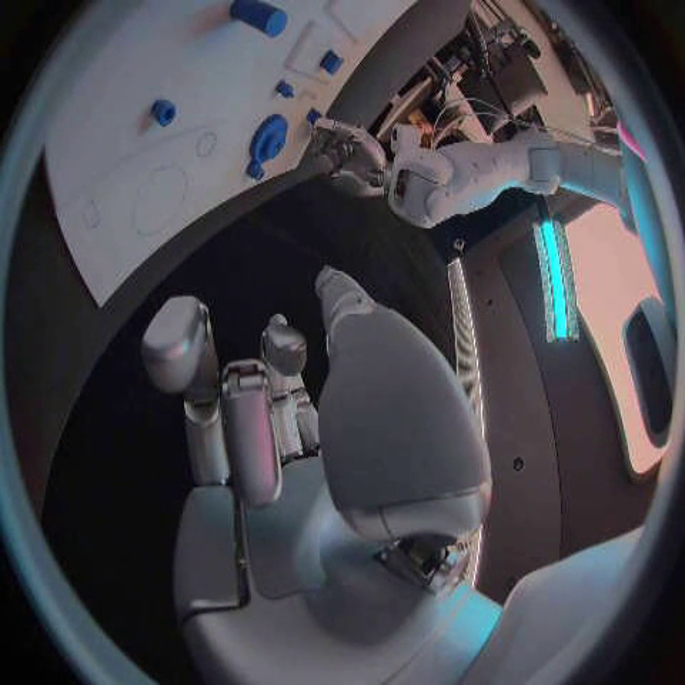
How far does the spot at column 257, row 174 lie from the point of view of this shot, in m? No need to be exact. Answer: 0.22 metres
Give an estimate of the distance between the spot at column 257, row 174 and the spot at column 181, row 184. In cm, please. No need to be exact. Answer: 11 centimetres
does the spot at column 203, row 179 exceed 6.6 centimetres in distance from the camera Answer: Yes
